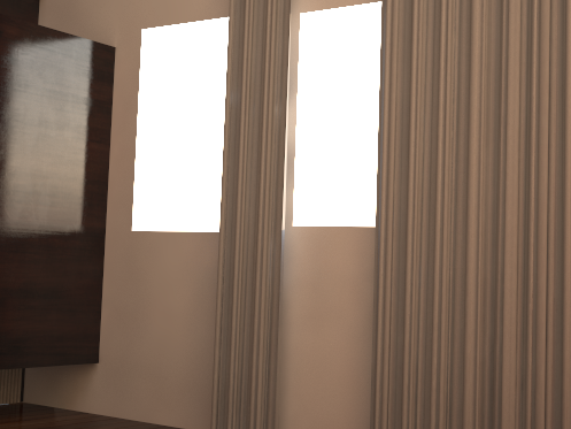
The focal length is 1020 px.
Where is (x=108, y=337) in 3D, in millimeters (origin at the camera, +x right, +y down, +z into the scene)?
(-980, 680, 5621)

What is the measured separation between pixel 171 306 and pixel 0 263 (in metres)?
0.92

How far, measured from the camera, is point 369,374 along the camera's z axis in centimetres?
471

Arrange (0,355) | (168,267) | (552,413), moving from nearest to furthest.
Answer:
(552,413) < (0,355) < (168,267)

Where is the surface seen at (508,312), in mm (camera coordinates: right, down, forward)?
(910, 398, 4261)

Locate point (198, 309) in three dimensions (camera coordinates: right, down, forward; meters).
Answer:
(-0.45, 0.49, 5.29)

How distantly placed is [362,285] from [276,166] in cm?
74

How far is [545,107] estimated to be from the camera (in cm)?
424

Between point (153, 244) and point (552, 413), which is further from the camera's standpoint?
point (153, 244)

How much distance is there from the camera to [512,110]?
4.31 meters

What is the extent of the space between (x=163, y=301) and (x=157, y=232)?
372mm

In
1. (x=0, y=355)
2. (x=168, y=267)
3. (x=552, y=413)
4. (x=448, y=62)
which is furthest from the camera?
(x=168, y=267)

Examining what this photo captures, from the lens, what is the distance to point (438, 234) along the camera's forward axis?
14.7 feet

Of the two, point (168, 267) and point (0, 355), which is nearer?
point (0, 355)

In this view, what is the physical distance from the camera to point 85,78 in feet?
18.2

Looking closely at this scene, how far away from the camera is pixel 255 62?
202 inches

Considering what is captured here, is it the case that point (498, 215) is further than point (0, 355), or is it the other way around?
point (0, 355)

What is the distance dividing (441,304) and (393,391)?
47 cm

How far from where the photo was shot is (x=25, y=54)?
518 cm

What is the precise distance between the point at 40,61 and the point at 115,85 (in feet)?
1.85

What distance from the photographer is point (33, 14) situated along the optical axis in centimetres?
609

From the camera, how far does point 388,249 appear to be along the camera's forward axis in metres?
4.58

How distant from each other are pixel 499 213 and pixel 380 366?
87cm
